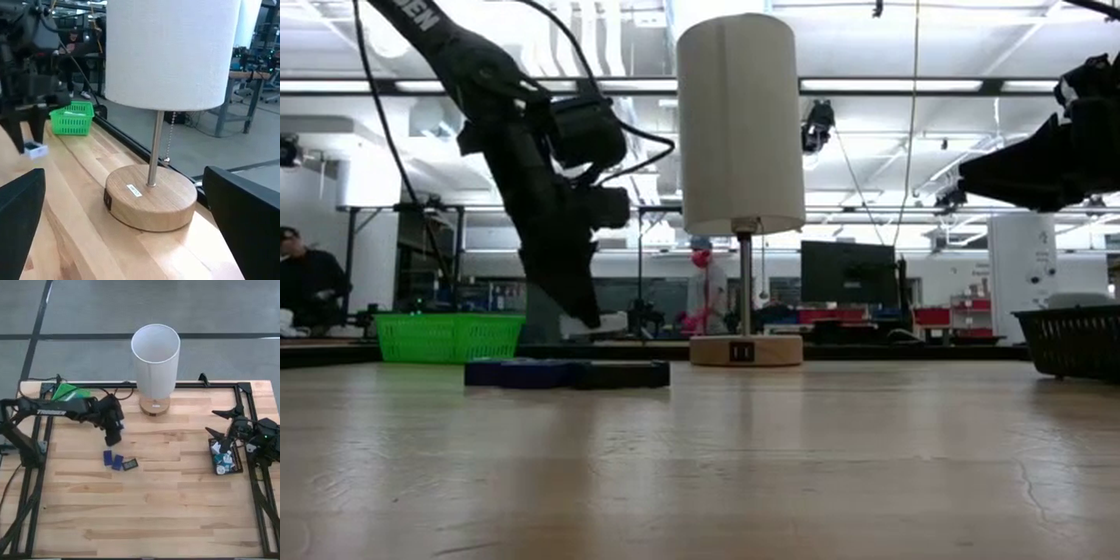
Measured left/right from the fingertips, the lamp near (155, 93) sits 4 cm right.
Measured along the approach axis, the fingertips are short of the lamp near (155, 93) by 17 cm.
